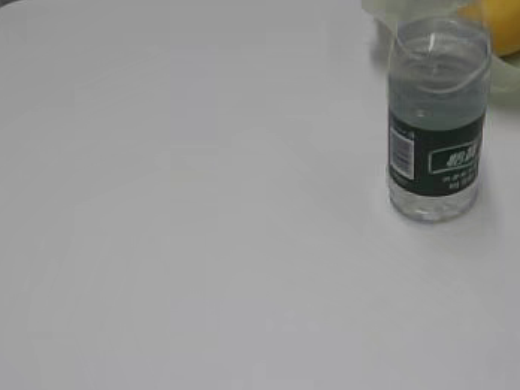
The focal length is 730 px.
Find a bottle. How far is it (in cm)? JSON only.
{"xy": [440, 62], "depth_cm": 39.3}
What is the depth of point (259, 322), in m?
0.428
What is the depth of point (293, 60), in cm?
59.4
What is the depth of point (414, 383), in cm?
39.8
